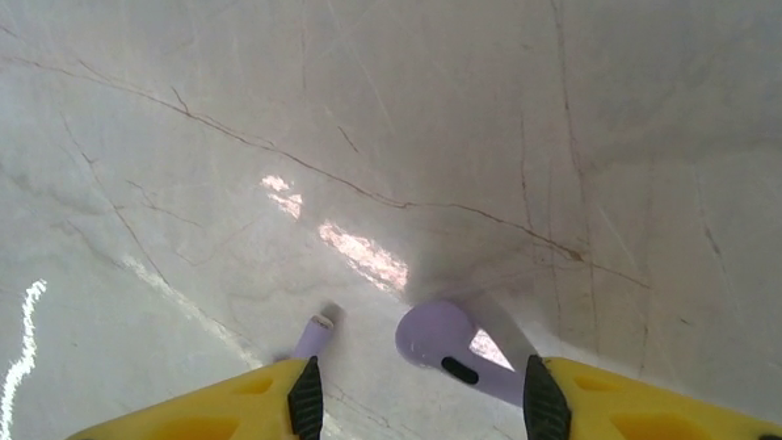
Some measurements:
Would the hand remain short of the lilac earbud located at (444, 343) following a 0.03 m forward move along its axis? Reply YES or NO.
NO
Is the gripper pointing at the lilac earbud located at (444, 343) tightly enough, meaning within 0.023 m? Reply YES or NO.
YES
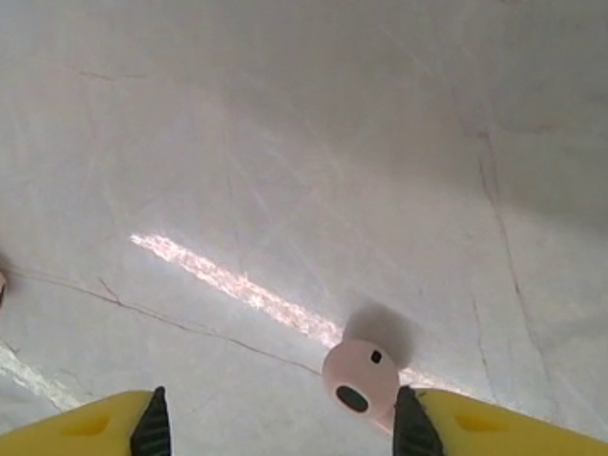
Would the hand remain short of the pink earbud located at (361, 378) following a 0.01 m forward move along its axis? Reply YES or NO.
YES
